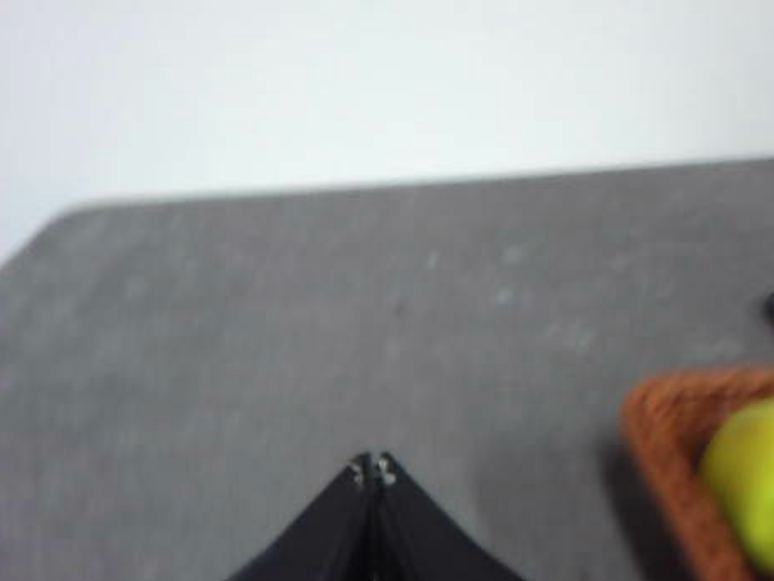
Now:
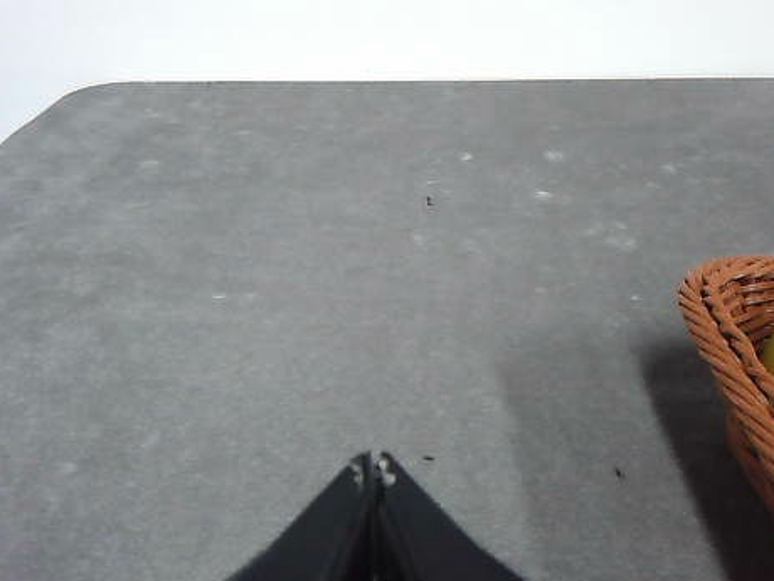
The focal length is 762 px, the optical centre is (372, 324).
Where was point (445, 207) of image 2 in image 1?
[414, 314]
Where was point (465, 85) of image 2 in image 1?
[428, 185]
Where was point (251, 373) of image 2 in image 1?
[241, 498]
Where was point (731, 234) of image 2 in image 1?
[677, 328]
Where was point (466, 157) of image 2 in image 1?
[432, 261]
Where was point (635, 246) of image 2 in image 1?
[589, 345]
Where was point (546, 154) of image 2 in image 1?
[504, 254]
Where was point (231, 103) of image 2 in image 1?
[209, 216]
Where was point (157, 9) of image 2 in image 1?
[136, 134]
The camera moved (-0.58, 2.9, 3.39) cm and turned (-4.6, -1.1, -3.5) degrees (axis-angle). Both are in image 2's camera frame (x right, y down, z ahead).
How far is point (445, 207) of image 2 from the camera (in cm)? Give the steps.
Same point in image 1: (414, 314)
Lens distortion: small
Without the rotation = (414, 314) rotated by (4.6, 1.1, 3.5) degrees = (431, 256)
Disparity in y = 256 - 207 = 49 px
Pixels from centre = 256 - 324 = -68 px
Depth = (focal length * move down - pixels from centre * move ahead) / disparity = (762 * 2.9 - (-68) * 3.39) / 49 = (2209.8 - (-230.52)) / 49 = 2440.32 / 49 = 49.8 cm
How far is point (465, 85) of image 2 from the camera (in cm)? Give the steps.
Same point in image 1: (428, 185)
Lens distortion: small
Without the rotation = (428, 185) rotated by (4.6, 1.1, 3.5) degrees = (454, 125)
Disparity in y = 125 - 85 = 40 px
Pixels from centre = 125 - 324 = -199 px
Depth = (focal length * move down - pixels from centre * move ahead) / disparity = (762 * 2.9 - (-199) * 3.39) / 40 = (2209.8 - (-674.61)) / 40 = 2884.41 / 40 = 72.1 cm
